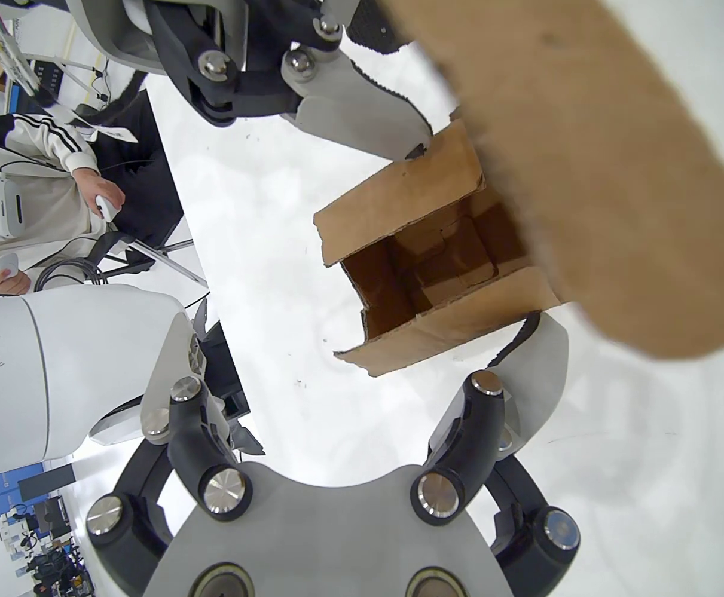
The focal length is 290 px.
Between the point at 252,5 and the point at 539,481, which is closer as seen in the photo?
the point at 252,5

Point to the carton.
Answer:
(431,271)

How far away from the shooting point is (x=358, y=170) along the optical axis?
21.9 centimetres

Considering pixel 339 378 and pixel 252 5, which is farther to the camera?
pixel 339 378

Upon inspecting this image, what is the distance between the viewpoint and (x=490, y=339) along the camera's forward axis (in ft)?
0.586

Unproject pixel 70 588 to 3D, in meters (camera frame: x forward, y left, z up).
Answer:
(2.515, 3.179, -3.216)

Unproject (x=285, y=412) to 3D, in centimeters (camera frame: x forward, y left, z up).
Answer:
(28.6, 8.2, -11.8)

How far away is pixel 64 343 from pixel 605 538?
0.519m

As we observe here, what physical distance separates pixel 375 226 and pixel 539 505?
0.321ft

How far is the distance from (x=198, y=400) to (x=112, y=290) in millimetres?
421

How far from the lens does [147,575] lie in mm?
52

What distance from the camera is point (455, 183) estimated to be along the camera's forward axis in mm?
94

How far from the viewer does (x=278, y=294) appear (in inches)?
10.98

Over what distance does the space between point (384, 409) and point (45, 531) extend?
505.7 centimetres

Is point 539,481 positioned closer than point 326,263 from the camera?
No

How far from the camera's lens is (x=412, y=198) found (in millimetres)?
101

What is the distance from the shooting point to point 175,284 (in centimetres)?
133.9

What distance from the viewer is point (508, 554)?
0.063 m
